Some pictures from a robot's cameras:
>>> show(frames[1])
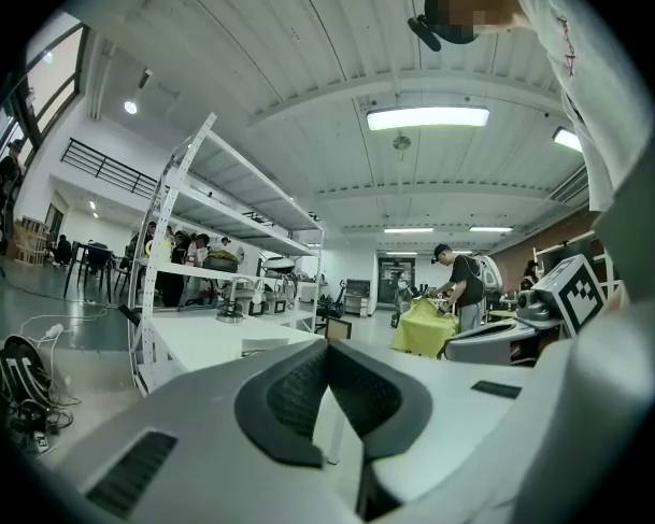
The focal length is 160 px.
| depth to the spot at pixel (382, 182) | 8.7 ft |
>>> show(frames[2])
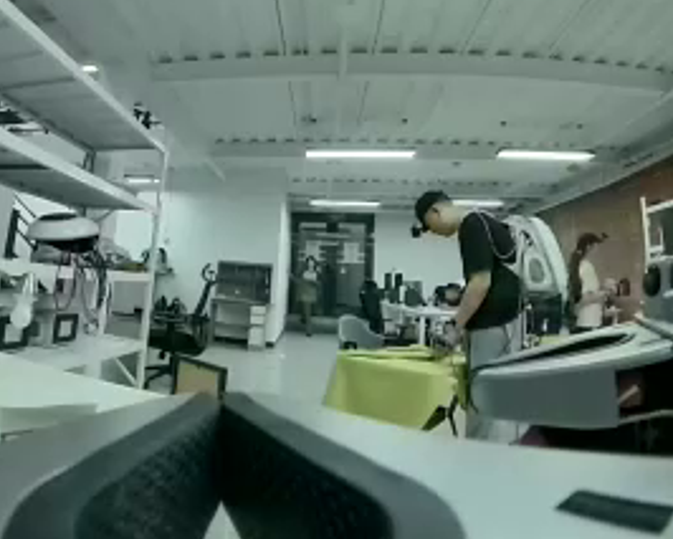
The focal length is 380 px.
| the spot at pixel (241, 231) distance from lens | 15.8 ft |
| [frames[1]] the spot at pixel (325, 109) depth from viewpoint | 4.6 ft |
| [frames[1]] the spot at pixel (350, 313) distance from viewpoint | 15.8 ft |
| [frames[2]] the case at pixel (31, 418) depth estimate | 1.5 ft |
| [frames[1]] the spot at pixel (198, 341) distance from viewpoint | 1.5 ft |
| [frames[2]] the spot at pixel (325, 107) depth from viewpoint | 12.6 ft |
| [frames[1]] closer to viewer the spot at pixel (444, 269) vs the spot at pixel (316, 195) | the spot at pixel (316, 195) |
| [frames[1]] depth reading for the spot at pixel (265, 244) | 6.1 ft |
